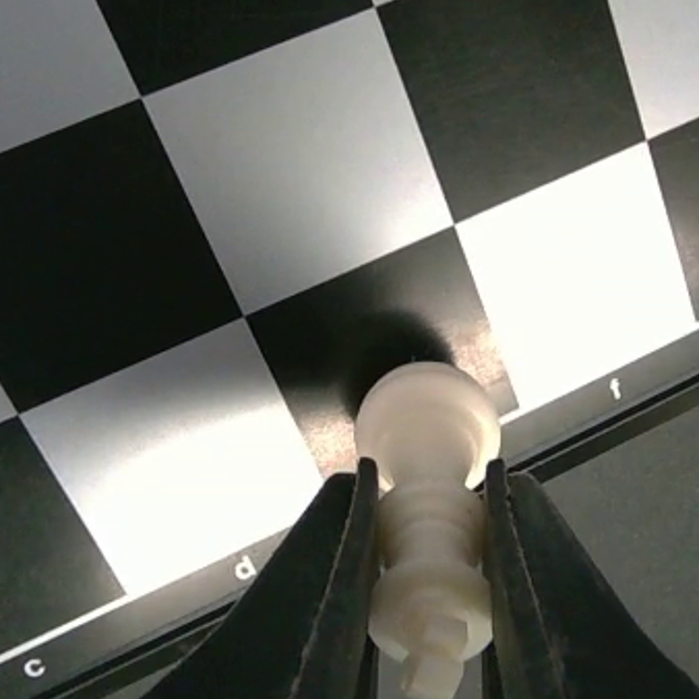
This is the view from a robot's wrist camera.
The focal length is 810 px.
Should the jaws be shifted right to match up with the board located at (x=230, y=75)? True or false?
false
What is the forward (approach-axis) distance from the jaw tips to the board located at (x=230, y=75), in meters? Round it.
0.03 meters
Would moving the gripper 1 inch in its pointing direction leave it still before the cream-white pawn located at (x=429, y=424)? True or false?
false
